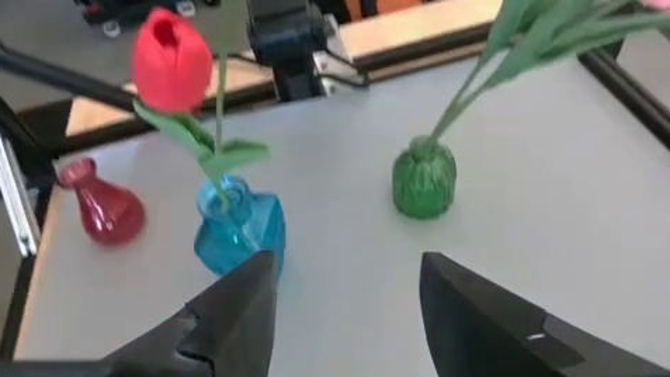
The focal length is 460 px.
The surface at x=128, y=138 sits 61.7 centimeters from the camera.
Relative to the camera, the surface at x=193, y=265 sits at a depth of 47.9 centimeters.
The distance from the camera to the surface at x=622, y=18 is 28.3 centimeters.
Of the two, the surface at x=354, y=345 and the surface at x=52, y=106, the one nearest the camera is the surface at x=354, y=345.
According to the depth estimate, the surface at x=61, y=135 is 62.2 centimeters from the camera.
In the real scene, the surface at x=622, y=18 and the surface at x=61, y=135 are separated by 65.9 centimeters, point to point.
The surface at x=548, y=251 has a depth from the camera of 44.1 centimeters.
